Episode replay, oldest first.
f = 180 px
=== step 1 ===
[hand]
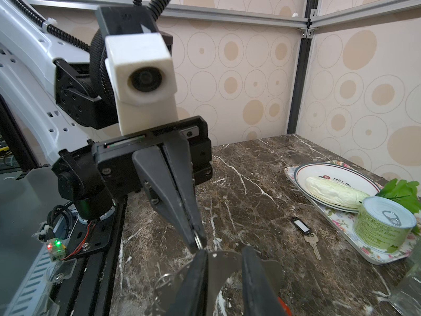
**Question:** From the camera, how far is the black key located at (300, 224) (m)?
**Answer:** Somewhere near 0.359 metres.

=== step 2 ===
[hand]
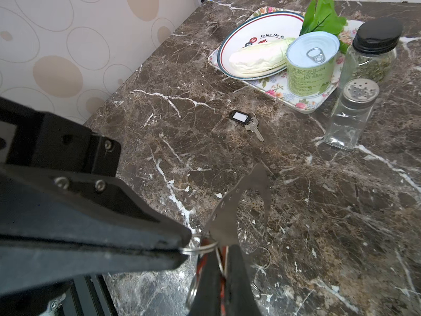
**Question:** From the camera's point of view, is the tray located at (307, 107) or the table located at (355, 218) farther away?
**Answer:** Looks like the tray.

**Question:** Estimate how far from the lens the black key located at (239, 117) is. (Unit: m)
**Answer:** Its depth is about 0.339 metres.

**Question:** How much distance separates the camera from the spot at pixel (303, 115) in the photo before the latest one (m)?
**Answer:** 0.792 metres.

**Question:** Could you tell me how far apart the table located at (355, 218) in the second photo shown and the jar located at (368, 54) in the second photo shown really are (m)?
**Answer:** Roughly 0.182 metres in a straight line.

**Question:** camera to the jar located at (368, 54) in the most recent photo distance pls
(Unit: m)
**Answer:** It's 0.188 metres away.

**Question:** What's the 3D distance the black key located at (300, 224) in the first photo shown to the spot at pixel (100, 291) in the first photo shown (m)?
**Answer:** Roughly 0.370 metres.

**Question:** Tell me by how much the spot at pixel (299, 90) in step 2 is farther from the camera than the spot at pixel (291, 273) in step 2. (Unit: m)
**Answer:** Estimated 0.085 metres.

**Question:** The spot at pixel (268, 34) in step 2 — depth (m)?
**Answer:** I'd say 0.399 metres.

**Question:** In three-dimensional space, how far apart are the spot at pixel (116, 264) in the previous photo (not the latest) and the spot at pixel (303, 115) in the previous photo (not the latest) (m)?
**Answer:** About 0.840 metres.

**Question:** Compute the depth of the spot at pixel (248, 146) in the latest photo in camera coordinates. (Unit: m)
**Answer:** The spot at pixel (248, 146) in the latest photo sits about 0.305 metres away.

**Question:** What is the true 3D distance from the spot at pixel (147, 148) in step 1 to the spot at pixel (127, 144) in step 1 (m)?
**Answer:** Around 0.019 metres.

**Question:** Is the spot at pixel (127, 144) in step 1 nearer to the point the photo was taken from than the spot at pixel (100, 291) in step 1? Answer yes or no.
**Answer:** yes

